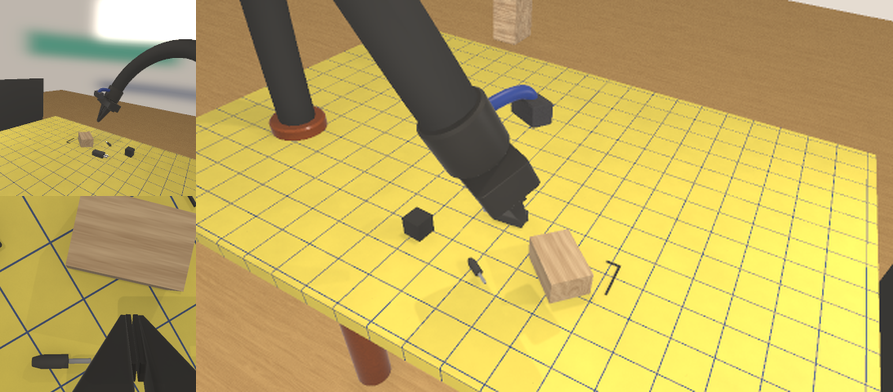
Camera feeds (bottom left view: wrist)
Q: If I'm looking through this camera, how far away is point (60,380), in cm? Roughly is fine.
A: Approximately 22 cm.
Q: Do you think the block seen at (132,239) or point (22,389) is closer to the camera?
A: The block seen at (132,239) is the nearer one.
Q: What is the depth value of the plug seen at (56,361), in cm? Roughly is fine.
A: Somewhere near 20 cm.
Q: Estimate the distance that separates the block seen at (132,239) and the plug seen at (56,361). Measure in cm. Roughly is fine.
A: approx 11 cm
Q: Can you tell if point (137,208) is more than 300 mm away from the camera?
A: No
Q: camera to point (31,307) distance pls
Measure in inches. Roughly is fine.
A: That's 8 in.
